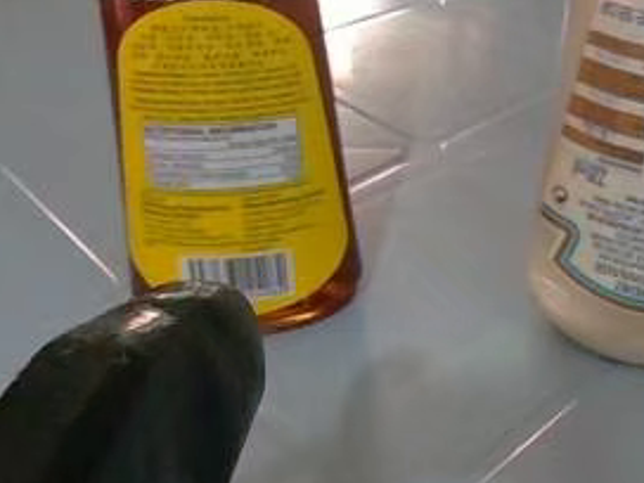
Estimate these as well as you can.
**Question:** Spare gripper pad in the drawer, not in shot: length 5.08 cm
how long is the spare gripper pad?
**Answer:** 5.08 cm

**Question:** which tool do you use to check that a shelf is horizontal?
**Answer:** a spirit level

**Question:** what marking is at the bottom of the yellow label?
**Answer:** a barcode

**Question:** How far does the syrup at (221, 112) lie from the point of view of this shot, in inches?
**Answer:** 8.4 inches

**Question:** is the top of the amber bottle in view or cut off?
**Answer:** cut off

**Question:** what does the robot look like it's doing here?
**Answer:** reaching toward a bottle

